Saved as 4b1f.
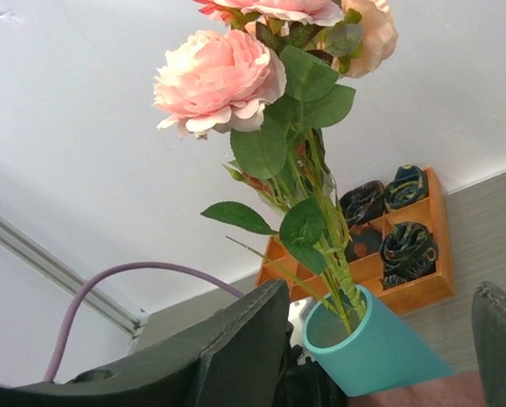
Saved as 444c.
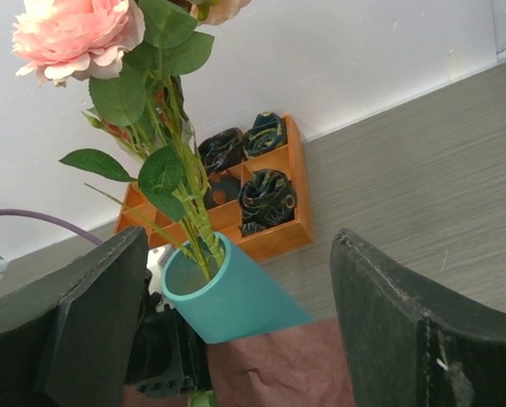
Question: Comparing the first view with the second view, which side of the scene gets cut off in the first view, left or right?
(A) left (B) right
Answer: (B) right

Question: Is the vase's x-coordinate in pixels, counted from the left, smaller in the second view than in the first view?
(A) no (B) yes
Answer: (B) yes

